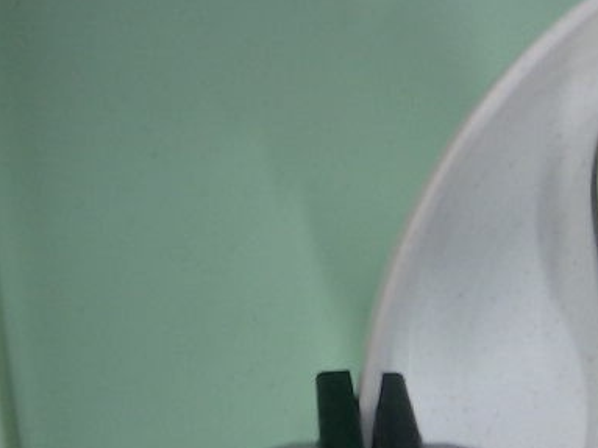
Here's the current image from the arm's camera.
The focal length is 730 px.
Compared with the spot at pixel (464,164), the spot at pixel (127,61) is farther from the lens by 3.8 cm.
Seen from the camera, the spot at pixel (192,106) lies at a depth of 20.2 cm.
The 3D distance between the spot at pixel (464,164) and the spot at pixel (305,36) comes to 7.5 cm.
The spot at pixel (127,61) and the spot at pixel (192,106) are 2.1 cm apart.
